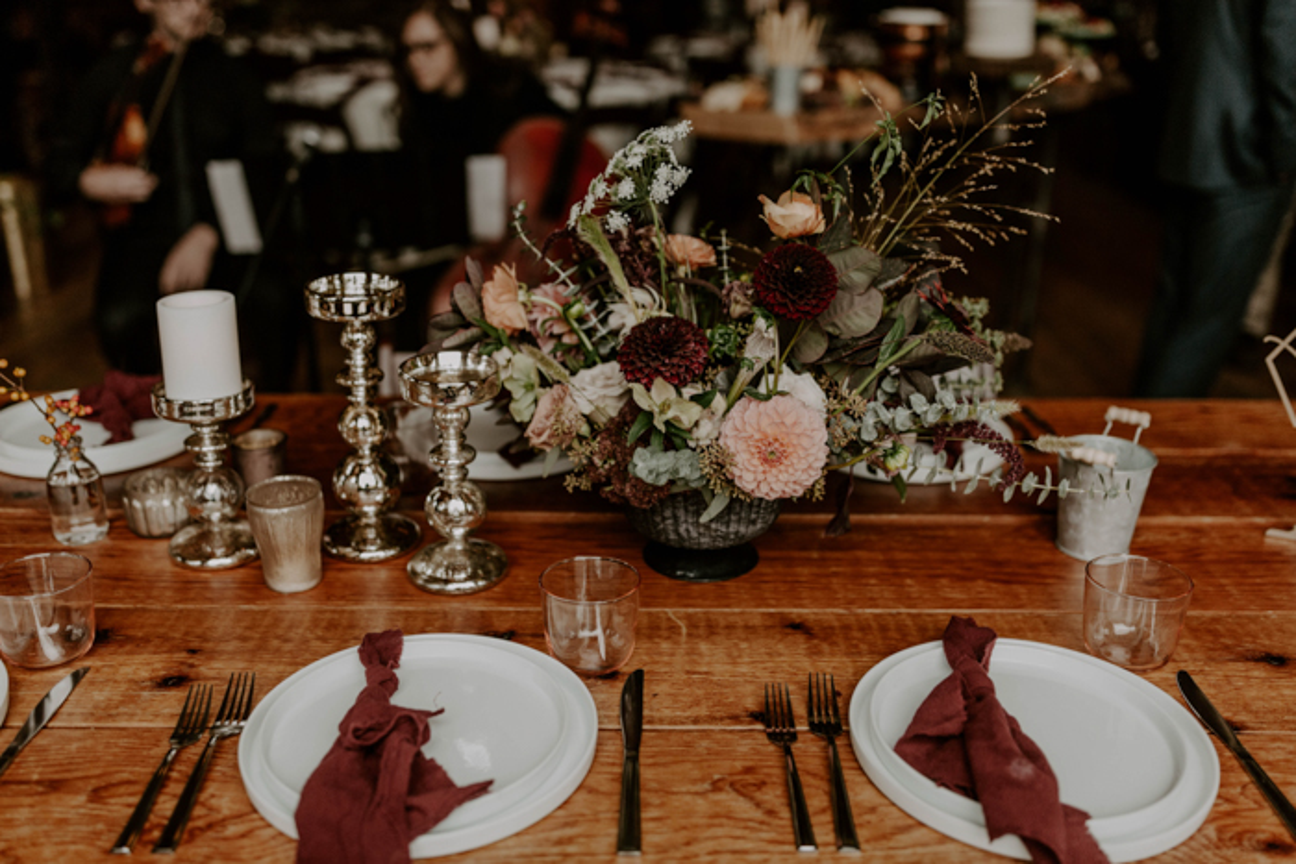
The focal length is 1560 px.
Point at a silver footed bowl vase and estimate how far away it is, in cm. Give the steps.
Position in the image: (702, 539)
Endpoints: (635, 530), (772, 524)
Apparent size = √((772 - 635)² + (530 - 524)²) = 137 px
Real size ≈ 12.4 cm
Distance = focal length · real size / apparent size = 1560 · 12.4 / 137 = 141.2 cm
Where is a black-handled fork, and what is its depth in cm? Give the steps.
Position in the image: (830, 733)
Endpoints: (819, 676), (848, 848)
Apparent size = √((848 - 819)² + (848 - 676)²) = 174 px
Real size ≈ 13.8 cm
Distance = focal length · real size / apparent size = 1560 · 13.8 / 174 = 123.7 cm
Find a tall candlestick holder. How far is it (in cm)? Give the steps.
Position in the image: (361, 422)
Endpoints: (354, 274), (373, 559)
Apparent size = √((373 - 354)² + (559 - 274)²) = 286 px
Real size ≈ 27.3 cm
Distance = focal length · real size / apparent size = 1560 · 27.3 / 286 = 148.9 cm
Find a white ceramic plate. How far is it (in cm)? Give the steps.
Position in the image: (480, 441)
Endpoints: (397, 424), (571, 469)
Apparent size = √((571 - 397)² + (469 - 424)²) = 180 px
Real size ≈ 19.8 cm
Distance = focal length · real size / apparent size = 1560 · 19.8 / 180 = 171.6 cm
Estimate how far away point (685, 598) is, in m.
1.413
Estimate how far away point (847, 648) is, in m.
1.335
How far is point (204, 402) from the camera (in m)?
1.431
